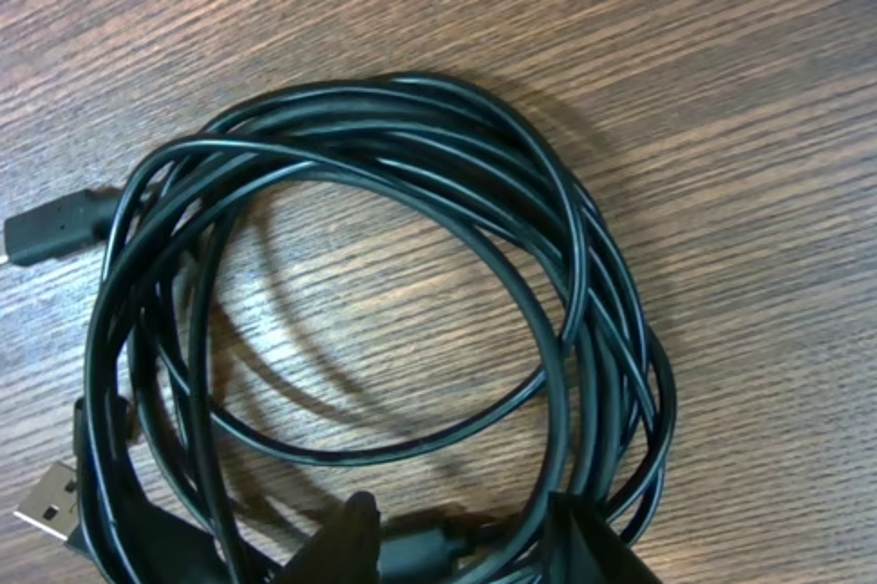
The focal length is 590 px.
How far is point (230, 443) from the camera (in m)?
0.143
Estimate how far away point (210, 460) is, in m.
0.131
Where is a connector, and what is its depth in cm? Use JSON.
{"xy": [64, 226], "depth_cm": 13.4}
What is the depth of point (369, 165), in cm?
11.6
